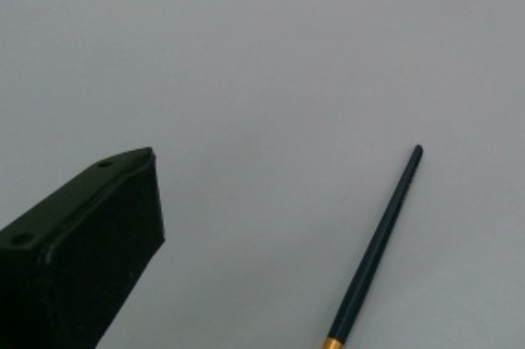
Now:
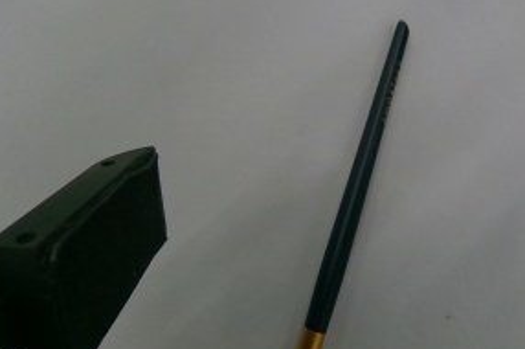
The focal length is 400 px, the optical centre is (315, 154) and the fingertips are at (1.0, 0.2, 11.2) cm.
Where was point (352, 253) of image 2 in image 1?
[373, 284]
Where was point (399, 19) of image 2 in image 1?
[416, 143]
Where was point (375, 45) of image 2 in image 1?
[395, 158]
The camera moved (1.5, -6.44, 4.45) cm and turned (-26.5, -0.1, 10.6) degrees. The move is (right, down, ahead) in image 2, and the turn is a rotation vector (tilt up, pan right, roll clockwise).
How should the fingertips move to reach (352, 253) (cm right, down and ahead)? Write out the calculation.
Match in image 1: (373, 284)
Lens distortion: small
Corrected for the turn = (373, 284) rotated by (26.5, 0.1, -10.6) degrees = (377, 83)
Disparity in y = 83 - 253 = -170 px
Pixels from centre = 83 - 154 = -71 px
Depth = (focal length * move down - pixels from centre * move ahead) / disparity = (400 * (-6.44) - (-71) * 4.45) / (-170) = (-2576 - (-315.95)) / (-170) = -2260.05 / (-170) = 13.3 cm
Right of the camera = (x - centre x) * depth / focal length = (352 - 315) * 13.3 / 400 = 1.2 cm
Down from the camera = (y - centre y) * depth / focal length = (253 - 154) * 13.3 / 400 = 3.3 cm
From the fingertips = (right, down, depth) - fingertips = (1.2, 3.3, 13.3) - (1.0, 0.2, 11.2) = (0.2, 3.1, 2.1) cm
Between the fingers? no
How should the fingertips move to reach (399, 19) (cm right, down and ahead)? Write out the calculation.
Match in image 1: (416, 143)
Lens distortion: small
Corrected for the turn = (416, 143) rotated by (26.5, 0.1, -10.6) degrees = (408, -81)
Disparity in y = -81 - 19 = -100 px
Pixels from centre = -81 - 154 = -235 px
Depth = (focal length * move down - pixels from centre * move ahead) / disparity = (400 * (-6.44) - (-235) * 4.45) / (-100) = (-2576 - (-1045.75)) / (-100) = -1530.25 / (-100) = 15.3 cm
Right of the camera = (x - centre x) * depth / focal length = (399 - 315) * 15.3 / 400 = 3.2 cm
Down from the camera = (y - centre y) * depth / focal length = (19 - 154) * 15.3 / 400 = -5.2 cm
From the fingertips = (right, down, depth) - fingertips = (3.2, -5.2, 15.3) - (1.0, 0.2, 11.2) = (2.2, -5.4, 4.1) cm
Between the fingers? no
